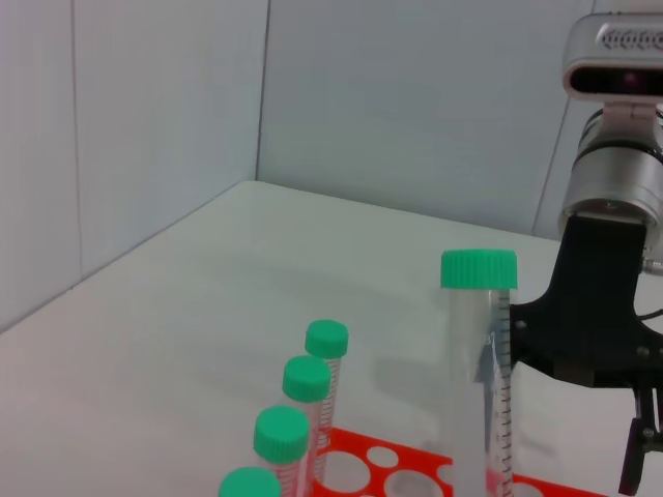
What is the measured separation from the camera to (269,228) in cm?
72.7

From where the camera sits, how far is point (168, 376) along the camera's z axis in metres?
0.45

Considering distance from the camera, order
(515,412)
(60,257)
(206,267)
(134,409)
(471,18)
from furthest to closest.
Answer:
(471,18) > (206,267) > (60,257) > (515,412) > (134,409)

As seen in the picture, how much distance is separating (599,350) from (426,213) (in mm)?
517

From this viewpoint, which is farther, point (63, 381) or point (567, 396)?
point (567, 396)

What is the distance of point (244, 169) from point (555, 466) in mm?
567

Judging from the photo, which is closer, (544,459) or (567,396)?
(544,459)

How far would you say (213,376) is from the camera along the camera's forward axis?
45.5 cm

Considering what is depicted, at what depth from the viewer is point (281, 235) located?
0.71 m

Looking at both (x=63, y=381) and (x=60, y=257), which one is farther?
(x=60, y=257)

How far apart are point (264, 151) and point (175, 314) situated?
15.71 inches

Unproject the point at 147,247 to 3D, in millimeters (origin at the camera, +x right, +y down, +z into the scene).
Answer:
(-178, -3, 635)

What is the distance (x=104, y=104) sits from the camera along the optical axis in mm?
525

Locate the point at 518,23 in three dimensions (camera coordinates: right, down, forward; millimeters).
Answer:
(223, -263, 733)

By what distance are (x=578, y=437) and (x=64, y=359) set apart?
0.37m

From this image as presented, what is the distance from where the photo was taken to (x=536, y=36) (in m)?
0.73

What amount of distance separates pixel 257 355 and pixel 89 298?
15.7cm

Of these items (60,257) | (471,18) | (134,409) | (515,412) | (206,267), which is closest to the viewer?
(134,409)

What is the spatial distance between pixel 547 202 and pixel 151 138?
19.18 inches

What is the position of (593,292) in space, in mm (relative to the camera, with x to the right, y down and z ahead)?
(153, 24, 363)

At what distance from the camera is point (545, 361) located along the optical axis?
1.142 feet

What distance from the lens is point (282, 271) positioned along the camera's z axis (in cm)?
62.5

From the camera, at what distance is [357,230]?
755 mm
